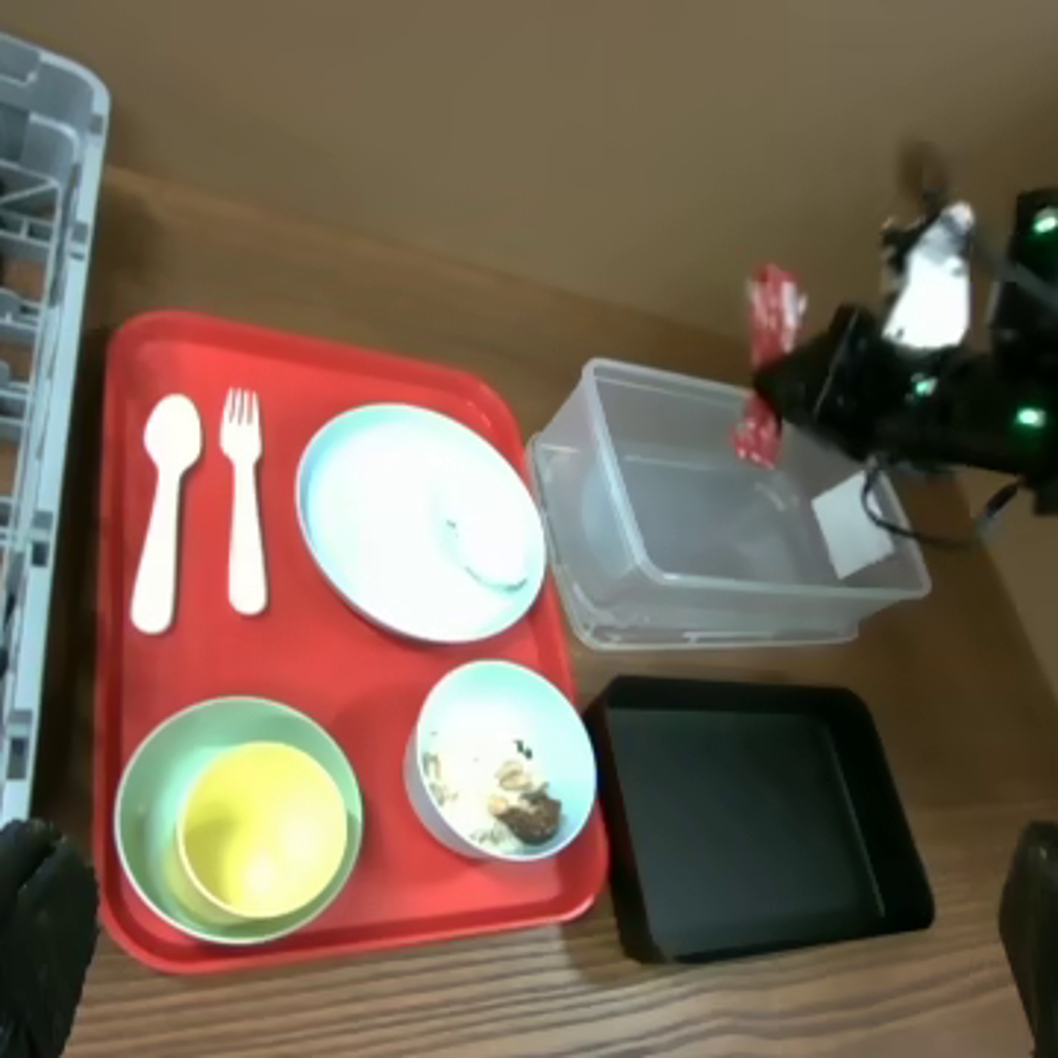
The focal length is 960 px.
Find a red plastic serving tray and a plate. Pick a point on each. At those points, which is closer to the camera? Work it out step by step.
Red plastic serving tray: at (301, 656), depth ≈ 56.6 cm
Plate: at (418, 515), depth ≈ 66.3 cm
Depths: 56.6 < 66.3
Closer: red plastic serving tray
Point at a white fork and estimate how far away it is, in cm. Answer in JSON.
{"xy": [242, 401], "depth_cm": 62.5}
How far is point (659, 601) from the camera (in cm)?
66.5
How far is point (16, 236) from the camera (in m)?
0.583
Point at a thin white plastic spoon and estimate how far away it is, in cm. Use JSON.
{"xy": [171, 439], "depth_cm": 58.2}
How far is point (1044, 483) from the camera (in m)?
0.416
